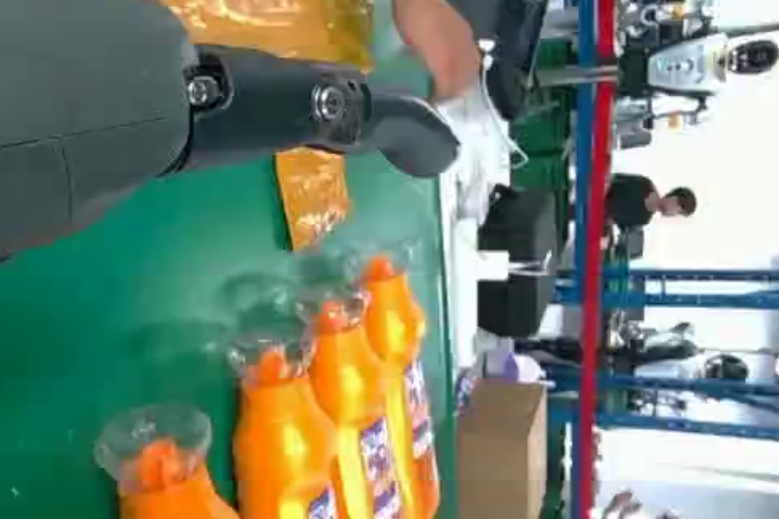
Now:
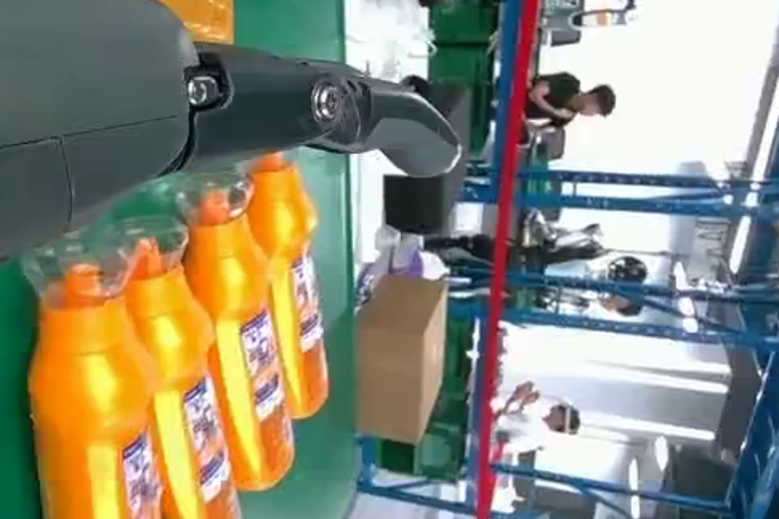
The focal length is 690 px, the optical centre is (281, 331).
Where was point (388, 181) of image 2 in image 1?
[481, 286]
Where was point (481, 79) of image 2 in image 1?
[557, 184]
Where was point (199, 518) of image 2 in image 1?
out of view
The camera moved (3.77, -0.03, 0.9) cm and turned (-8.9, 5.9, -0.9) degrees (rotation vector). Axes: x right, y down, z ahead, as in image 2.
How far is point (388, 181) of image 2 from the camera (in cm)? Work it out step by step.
Same point in image 1: (481, 286)
Lens distortion: small
Without the rotation = (481, 286) rotated by (8.9, -5.9, 0.9) degrees = (411, 181)
Parallax in x = 411 − 388 = 23 px
Pixels from centre = 411 − 281 = 130 px
Depth = (focal length × move right − pixels from centre × move ahead) / parallax = (690 × 3.77 − 130 × 0.9) / 23 = (2601.3 − 117) / 23 = 2484.3 / 23 = 108.0 cm
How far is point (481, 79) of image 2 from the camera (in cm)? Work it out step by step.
Same point in image 1: (557, 184)
Lens distortion: small
Without the rotation = (557, 184) rotated by (8.9, -5.9, 0.9) degrees = (491, 79)
Parallax in x = 491 − 481 = 10 px
Pixels from centre = 491 − 281 = 210 px
Depth = (focal length × move right − pixels from centre × move ahead) / parallax = (690 × 3.77 − 210 × 0.9) / 10 = (2601.3 − 189) / 10 = 2412.3 / 10 = 241.2 cm
